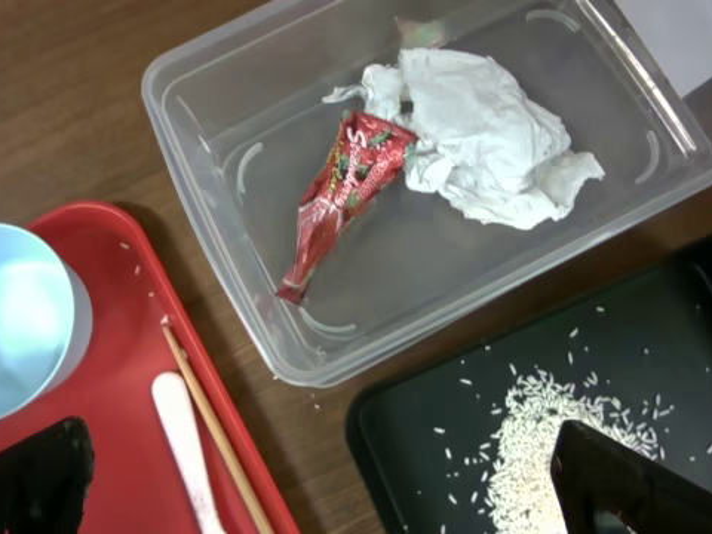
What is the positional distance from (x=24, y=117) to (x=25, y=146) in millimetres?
23

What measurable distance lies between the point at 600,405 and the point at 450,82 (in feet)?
0.728

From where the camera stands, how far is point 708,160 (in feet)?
1.131

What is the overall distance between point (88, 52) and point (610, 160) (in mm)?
393

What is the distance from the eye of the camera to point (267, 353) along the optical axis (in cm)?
21.6

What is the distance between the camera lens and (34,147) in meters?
0.339

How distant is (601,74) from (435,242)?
17.4cm

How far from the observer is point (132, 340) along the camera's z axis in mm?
312

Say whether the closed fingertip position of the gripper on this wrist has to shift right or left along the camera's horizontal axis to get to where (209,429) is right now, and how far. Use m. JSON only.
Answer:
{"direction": "left", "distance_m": 0.086}

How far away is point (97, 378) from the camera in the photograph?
1.008 feet

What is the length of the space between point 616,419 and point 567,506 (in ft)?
0.844

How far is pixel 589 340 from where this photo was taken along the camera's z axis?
0.322 metres

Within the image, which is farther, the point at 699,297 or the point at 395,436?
the point at 699,297

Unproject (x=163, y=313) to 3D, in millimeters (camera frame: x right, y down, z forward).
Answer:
(-130, 32, 316)

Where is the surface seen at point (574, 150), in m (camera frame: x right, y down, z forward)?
(0.152, -0.081, 0.346)

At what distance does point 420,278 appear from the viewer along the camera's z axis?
327 millimetres

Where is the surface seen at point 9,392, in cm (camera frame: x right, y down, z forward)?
(-22.5, 8.2, 29.5)

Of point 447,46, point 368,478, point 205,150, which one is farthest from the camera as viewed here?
point 447,46

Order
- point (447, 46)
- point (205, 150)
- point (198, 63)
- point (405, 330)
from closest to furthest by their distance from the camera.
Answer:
1. point (405, 330)
2. point (198, 63)
3. point (205, 150)
4. point (447, 46)

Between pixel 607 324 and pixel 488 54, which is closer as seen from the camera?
pixel 607 324

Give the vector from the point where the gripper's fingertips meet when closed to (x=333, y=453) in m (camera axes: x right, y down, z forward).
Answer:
(-0.008, 0.084, 0.212)

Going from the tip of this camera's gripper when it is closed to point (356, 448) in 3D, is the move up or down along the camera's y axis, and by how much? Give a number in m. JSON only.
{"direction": "down", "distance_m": 0.080}

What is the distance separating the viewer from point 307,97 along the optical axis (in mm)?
337

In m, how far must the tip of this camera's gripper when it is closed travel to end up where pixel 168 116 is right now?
0.203

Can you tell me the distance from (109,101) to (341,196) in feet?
0.640

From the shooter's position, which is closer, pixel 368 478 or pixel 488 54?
pixel 368 478

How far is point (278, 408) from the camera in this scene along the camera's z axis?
1.019ft
